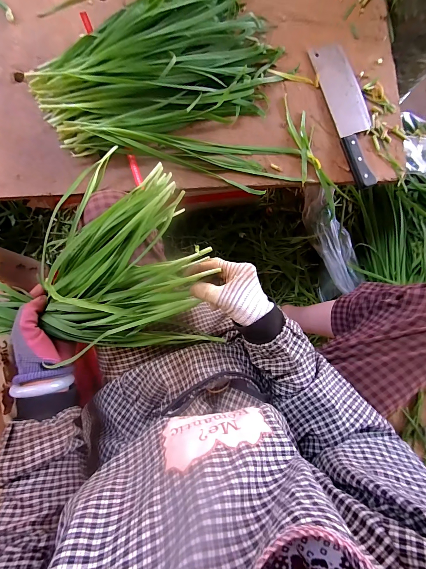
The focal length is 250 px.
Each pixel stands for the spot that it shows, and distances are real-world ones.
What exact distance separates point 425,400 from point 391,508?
885 mm

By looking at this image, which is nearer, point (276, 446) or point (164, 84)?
point (276, 446)

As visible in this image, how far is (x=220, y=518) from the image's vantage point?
17.8cm

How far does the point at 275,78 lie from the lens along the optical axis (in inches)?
17.99

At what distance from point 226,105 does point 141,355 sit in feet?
1.427

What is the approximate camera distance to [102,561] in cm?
17.6

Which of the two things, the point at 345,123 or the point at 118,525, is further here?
the point at 345,123

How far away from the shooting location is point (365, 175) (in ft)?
1.478

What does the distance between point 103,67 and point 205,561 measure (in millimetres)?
550

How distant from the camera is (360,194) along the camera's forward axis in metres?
0.616

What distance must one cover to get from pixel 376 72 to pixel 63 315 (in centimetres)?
70.7

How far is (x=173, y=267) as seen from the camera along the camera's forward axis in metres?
0.350

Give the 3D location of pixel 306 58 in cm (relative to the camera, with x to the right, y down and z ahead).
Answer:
(17.2, -41.7, 47.0)

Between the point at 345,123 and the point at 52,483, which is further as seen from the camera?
the point at 345,123

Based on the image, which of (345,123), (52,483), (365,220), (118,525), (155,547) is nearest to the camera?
(155,547)

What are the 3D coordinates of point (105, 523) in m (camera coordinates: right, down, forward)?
(-0.085, 0.188, 0.201)

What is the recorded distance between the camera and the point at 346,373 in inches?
15.86

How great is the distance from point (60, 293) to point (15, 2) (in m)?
0.513

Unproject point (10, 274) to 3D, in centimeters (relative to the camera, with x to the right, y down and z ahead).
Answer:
(-44.0, -2.2, 55.4)

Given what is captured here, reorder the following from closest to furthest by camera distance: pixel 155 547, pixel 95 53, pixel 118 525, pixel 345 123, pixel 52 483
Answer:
1. pixel 155 547
2. pixel 118 525
3. pixel 52 483
4. pixel 95 53
5. pixel 345 123

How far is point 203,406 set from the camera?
1.092ft

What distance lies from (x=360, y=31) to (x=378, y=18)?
0.166 ft

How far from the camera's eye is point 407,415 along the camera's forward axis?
832mm
